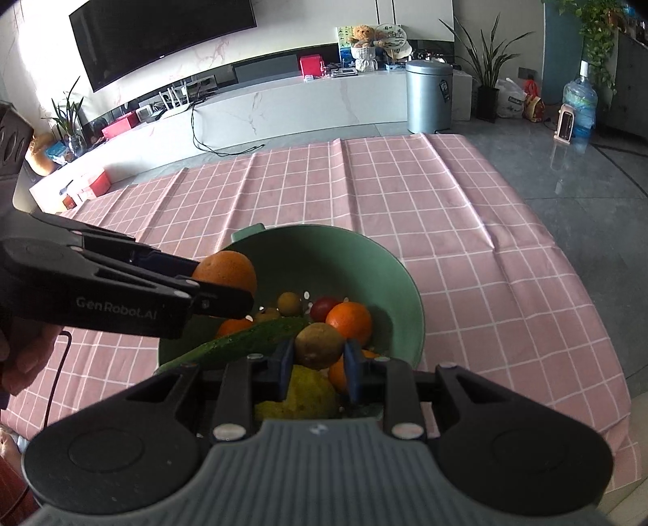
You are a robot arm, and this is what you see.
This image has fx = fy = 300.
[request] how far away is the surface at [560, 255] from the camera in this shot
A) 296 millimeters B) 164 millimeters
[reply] A
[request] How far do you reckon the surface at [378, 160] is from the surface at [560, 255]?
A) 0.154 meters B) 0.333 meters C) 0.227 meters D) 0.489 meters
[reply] B
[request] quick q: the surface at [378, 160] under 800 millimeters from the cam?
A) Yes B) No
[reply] A
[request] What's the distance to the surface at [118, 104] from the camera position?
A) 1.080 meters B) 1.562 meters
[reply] B
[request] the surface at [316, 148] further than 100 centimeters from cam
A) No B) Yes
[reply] A
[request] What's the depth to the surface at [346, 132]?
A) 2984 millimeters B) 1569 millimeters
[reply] B
